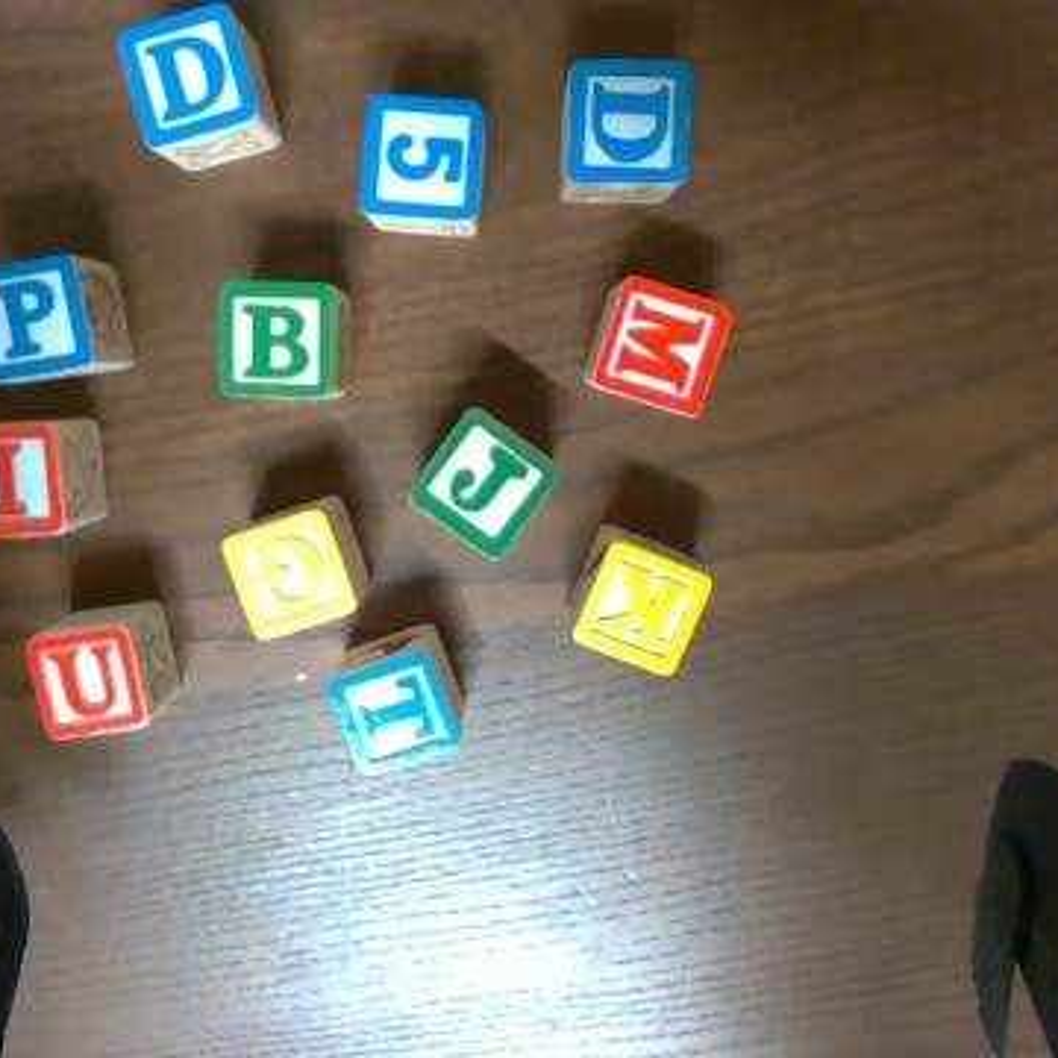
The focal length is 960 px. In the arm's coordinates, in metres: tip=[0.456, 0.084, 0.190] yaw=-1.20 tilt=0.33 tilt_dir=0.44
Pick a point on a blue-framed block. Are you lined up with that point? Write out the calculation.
Blue-framed block: at (412, 665)
Spot straight below the gripper: (492, 573)
Gap right in the picture ≈ -0.021 m
Gap up in the picture ≈ -0.022 m
Picture right, in the arm's axes = (cos(yaw), sin(yaw)) = (cos(-1.20), sin(-1.20)) = (0.362, -0.932)
Picture up, in the arm's axes = (-sin(yaw), cos(yaw)) = (0.932, 0.362)
Move = gap right × picture right + gap up × picture up = -0.021 × (0.362, -0.932) + (-0.022) × (0.932, 0.362) = (-0.028, 0.012) m
New position = tip + move = (0.456, 0.084) + (-0.028, 0.012) = (0.428, 0.096) m
Distance to move = √((-0.028)² + 0.012²) = 0.030 m
Lined up (within 0.02 m)? 0.030 ≥ 0.02, so no
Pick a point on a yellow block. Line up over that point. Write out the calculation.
Yellow block: at (648, 598)
Spot straight below the gripper: (492, 573)
Gap right in the picture ≈ 0.042 m
Gap up in the picture ≈ -0.001 m
Picture right, in the arm's axes = (cos(yaw), sin(yaw)) = (cos(-1.20), sin(-1.20)) = (0.362, -0.932)
Picture up, in the arm's axes = (-sin(yaw), cos(yaw)) = (0.932, 0.362)
Move = gap right × picture right + gap up × picture up = 0.042 × (0.362, -0.932) + (-0.001) × (0.932, 0.362) = (0.014, -0.040) m
New position = tip + move = (0.456, 0.084) + (0.014, -0.040) = (0.470, 0.044) m
Distance to move = √(0.014² + (-0.040)²) = 0.042 m
Already lined up (within 0.02 m)? 0.042 ≥ 0.02, so no
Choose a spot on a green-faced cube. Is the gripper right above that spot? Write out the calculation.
Green-faced cube: at (486, 483)
Spot straight below the gripper: (492, 573)
Gap right in the picture ≈ -0.002 m
Gap up in the picture ≈ 0.029 m
Picture right, in the arm's axes = (cos(yaw), sin(yaw)) = (cos(-1.20), sin(-1.20)) = (0.362, -0.932)
Picture up, in the arm's axes = (-sin(yaw), cos(yaw)) = (0.932, 0.362)
Move = gap right × picture right + gap up × picture up = -0.002 × (0.362, -0.932) + 0.029 × (0.932, 0.362) = (0.026, 0.012) m
New position = tip + move = (0.456, 0.084) + (0.026, 0.012) = (0.482, 0.096) m
Distance to move = √(0.026² + 0.012²) = 0.029 m
Lined up (within 0.02 m)? 0.029 ≥ 0.02, so no
